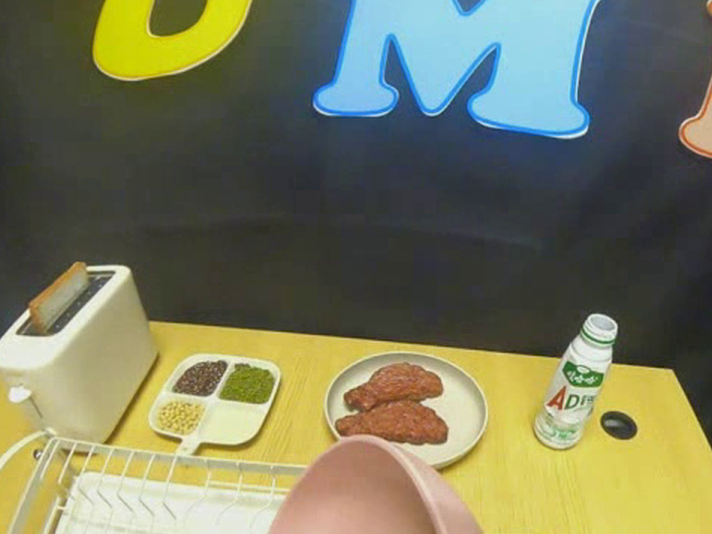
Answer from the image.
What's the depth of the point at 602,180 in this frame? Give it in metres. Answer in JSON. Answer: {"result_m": 0.575}
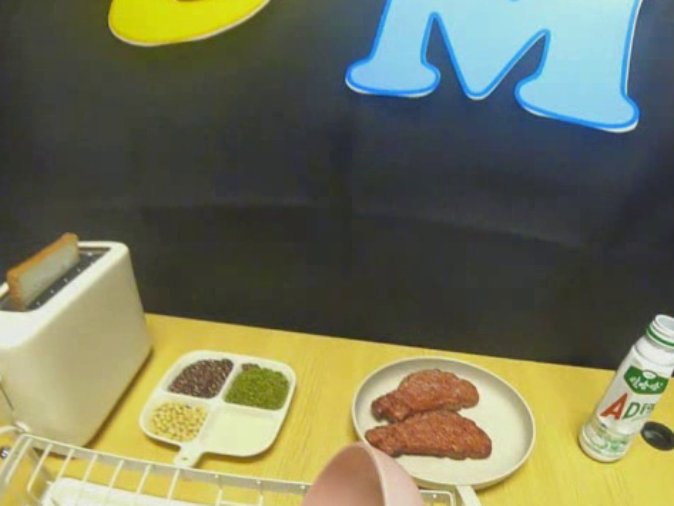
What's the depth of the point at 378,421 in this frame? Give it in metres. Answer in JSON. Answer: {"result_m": 0.471}
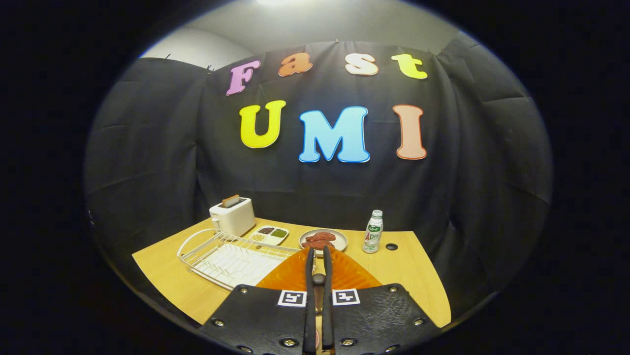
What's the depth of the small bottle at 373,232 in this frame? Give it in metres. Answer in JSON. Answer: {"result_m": 0.521}
